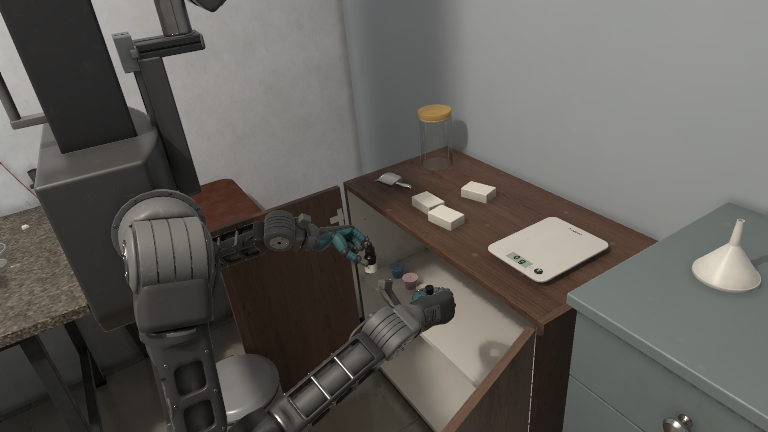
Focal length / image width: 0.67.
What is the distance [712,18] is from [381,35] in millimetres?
1157

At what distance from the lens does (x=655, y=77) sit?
1.052 meters

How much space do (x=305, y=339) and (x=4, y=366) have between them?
1.137 meters

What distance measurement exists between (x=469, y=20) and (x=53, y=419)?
78.62 inches

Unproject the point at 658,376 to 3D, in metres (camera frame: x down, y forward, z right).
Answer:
(0.225, 0.731, 0.385)

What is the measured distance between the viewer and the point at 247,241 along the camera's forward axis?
3.898 ft

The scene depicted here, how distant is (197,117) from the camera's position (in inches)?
75.27

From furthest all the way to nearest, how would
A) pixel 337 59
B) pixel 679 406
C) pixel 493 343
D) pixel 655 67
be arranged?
pixel 337 59, pixel 493 343, pixel 655 67, pixel 679 406

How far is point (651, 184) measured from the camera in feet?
3.748

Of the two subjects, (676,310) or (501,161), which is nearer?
(676,310)

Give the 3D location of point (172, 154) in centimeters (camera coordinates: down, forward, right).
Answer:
(-10.3, 86.9, -35.3)

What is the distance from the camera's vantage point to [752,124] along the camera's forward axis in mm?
928

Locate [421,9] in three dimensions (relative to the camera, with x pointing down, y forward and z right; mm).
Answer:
(-645, 1626, 117)

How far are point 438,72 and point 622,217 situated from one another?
29.08 inches

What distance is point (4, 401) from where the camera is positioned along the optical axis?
1.935m

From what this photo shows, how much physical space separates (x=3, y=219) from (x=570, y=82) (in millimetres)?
1759

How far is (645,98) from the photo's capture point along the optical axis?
1086 mm

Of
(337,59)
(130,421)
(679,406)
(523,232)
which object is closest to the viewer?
(679,406)

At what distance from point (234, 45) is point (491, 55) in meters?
0.967

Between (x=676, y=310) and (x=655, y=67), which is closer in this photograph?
(x=676, y=310)

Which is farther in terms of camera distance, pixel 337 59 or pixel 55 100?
pixel 337 59

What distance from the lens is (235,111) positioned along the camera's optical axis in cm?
197.8

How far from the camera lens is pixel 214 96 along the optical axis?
1.915 meters
